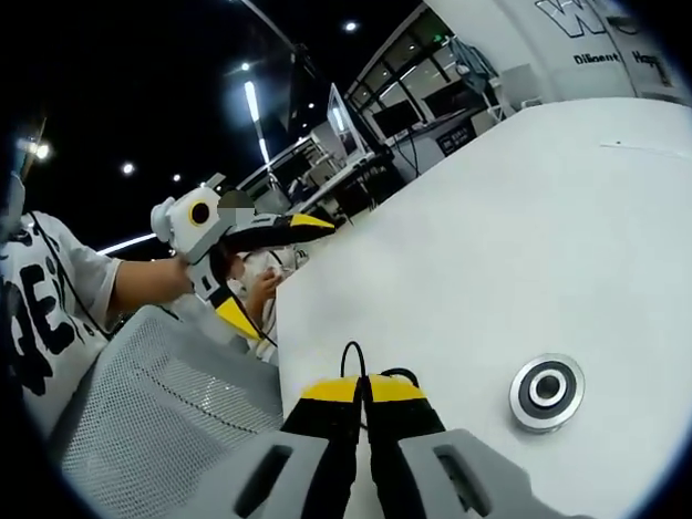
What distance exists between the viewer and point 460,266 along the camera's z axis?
8.34 inches

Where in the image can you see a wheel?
(547, 390)

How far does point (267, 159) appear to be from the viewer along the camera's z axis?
175.54 inches

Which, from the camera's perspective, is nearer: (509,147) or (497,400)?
(497,400)

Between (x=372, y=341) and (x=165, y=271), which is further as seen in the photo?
(x=165, y=271)

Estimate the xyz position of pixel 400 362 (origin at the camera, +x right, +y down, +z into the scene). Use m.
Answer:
(0.041, 0.079, 0.165)

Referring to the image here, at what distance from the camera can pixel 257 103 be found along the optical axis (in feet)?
8.405

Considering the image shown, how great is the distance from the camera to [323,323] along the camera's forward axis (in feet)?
0.928

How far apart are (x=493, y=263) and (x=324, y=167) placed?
13.133 ft

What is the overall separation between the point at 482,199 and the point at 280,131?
15.223ft

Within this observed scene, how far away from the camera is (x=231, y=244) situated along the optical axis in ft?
0.823

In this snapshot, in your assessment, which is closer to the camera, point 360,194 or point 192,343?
point 192,343

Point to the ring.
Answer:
[351, 352]

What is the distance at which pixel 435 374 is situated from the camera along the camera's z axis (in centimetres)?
13.7

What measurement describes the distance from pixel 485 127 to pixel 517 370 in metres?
2.442

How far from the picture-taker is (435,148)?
1775 mm

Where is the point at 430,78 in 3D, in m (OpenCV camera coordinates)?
(1.239, -2.797, 2.618)

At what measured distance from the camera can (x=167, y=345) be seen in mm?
187

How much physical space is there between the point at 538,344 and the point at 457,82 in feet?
10.541
